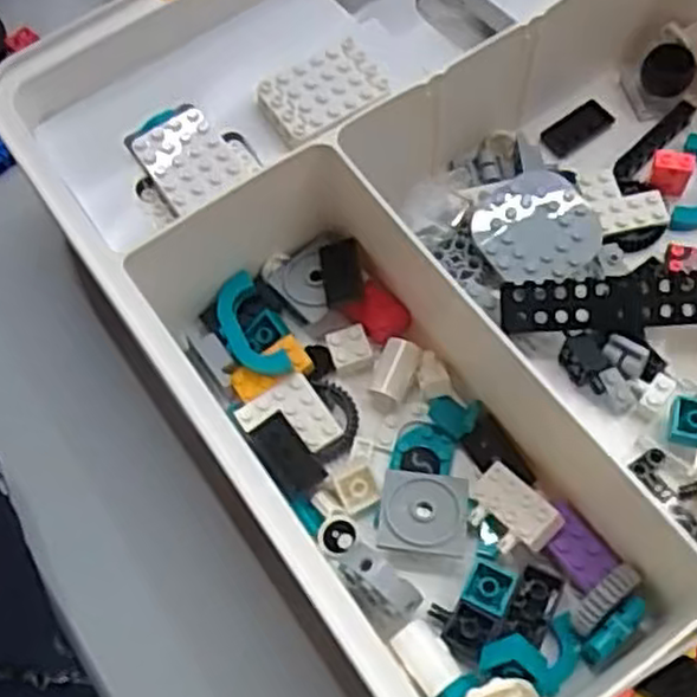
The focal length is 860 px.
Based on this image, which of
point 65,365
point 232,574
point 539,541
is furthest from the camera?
point 65,365

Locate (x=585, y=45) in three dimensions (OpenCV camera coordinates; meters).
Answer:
(0.113, -0.144, 0.418)

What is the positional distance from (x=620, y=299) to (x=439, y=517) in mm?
114

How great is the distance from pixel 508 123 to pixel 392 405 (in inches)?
5.65

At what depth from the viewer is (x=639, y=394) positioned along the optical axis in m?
0.340

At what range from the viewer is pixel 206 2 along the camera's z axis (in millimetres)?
390

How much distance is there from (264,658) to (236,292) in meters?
0.144

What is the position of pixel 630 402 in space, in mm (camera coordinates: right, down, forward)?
(110, 21, 340)

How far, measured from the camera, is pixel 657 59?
1.286 feet

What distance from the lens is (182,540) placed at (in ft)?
1.143

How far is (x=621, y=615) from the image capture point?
0.950 ft

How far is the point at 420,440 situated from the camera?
339 mm

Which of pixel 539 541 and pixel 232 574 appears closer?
pixel 539 541

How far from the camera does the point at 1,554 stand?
1.049 ft

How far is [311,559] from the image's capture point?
257 mm

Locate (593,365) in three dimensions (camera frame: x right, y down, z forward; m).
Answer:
(0.097, 0.007, 0.343)

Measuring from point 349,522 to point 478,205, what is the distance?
0.491 ft

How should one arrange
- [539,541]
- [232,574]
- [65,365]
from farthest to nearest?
[65,365] → [232,574] → [539,541]

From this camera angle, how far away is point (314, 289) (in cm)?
36.0

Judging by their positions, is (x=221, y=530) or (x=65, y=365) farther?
(x=65, y=365)

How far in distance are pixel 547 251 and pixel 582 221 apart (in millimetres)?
21

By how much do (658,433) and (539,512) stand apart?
6.6 centimetres

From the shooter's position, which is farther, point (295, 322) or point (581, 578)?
point (295, 322)
